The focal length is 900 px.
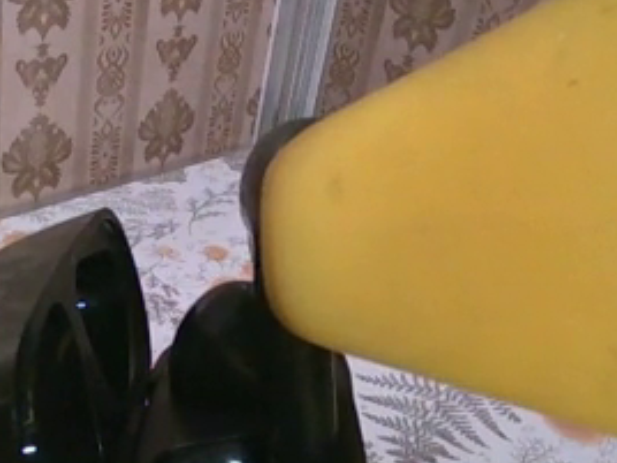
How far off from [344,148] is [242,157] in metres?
0.788

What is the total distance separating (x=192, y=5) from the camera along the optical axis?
30.58 inches

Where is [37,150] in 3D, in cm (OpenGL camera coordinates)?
(-21.9, 6.5, -71.2)

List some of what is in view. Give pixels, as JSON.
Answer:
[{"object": "small dark earbud", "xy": [265, 157]}]

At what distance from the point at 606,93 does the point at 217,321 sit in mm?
47

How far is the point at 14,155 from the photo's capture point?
69.5 cm

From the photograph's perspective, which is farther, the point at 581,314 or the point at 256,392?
the point at 256,392

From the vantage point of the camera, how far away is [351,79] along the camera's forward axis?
2.866ft

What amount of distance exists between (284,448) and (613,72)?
1.75 inches

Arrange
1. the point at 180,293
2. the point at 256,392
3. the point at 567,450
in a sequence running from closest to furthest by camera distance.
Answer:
1. the point at 256,392
2. the point at 567,450
3. the point at 180,293

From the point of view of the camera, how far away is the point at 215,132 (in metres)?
0.876

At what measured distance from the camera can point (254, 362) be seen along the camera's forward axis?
0.278 feet

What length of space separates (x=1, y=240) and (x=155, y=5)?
242 millimetres

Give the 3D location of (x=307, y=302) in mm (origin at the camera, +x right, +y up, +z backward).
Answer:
(0, -5, -68)

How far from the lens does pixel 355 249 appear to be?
0.065 metres

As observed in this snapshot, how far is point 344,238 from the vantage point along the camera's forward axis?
66 millimetres

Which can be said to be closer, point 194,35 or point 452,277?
point 452,277

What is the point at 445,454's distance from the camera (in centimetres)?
52.5
